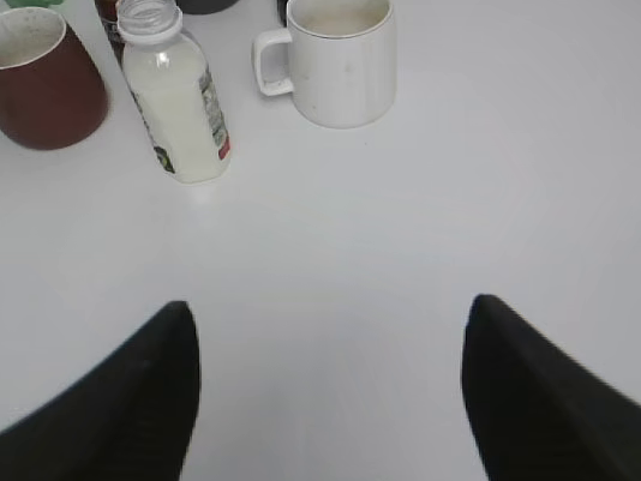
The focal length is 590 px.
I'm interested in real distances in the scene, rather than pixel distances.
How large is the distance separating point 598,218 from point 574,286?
60 mm

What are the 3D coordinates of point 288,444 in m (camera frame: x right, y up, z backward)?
(-0.018, -0.114, -0.337)

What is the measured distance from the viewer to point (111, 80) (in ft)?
1.73

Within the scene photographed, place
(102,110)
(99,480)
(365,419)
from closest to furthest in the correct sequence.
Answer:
(99,480), (365,419), (102,110)

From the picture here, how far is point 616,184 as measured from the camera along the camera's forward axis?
0.42m

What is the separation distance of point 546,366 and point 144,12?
341 mm

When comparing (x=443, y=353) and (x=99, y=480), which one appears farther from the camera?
(x=443, y=353)

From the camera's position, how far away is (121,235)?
1.405 ft

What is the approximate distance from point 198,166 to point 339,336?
0.549 feet

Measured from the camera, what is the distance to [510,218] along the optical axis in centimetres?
41.1

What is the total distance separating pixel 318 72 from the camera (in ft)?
1.44

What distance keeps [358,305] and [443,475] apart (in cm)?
11.2

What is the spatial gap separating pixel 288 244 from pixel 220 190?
0.07 m

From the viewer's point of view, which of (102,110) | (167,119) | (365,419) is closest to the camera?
(365,419)

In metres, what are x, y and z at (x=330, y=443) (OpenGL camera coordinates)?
(0.006, -0.114, -0.335)

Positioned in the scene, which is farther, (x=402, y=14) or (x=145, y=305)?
(x=402, y=14)

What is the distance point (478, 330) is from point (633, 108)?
433 millimetres

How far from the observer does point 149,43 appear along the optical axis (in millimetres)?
359

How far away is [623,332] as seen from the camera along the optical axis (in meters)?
0.36

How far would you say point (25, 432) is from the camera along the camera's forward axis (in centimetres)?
7.6

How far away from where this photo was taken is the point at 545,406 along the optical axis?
8.3 cm

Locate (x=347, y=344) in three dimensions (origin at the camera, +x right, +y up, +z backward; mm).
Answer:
(17, -65, -367)

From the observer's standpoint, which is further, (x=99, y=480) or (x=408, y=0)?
(x=408, y=0)
